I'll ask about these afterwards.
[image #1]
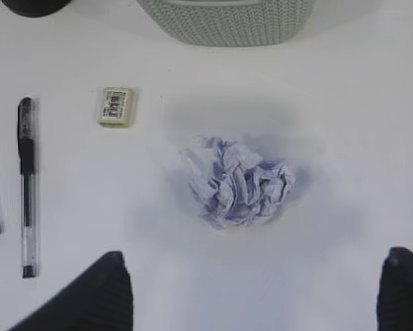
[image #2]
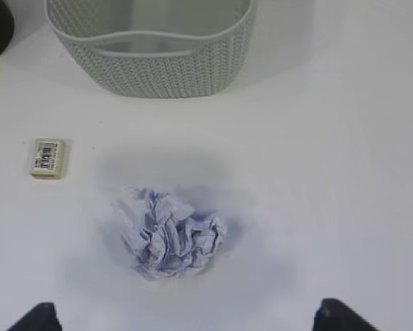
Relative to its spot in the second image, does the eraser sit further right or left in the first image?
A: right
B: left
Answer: A
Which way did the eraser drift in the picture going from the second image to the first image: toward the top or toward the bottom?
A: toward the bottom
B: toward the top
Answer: B
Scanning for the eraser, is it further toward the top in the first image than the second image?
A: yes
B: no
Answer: A
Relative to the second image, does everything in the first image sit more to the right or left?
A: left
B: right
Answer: B
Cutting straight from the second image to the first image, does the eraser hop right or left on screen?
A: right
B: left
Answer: A
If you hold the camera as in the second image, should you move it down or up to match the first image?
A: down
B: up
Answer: A
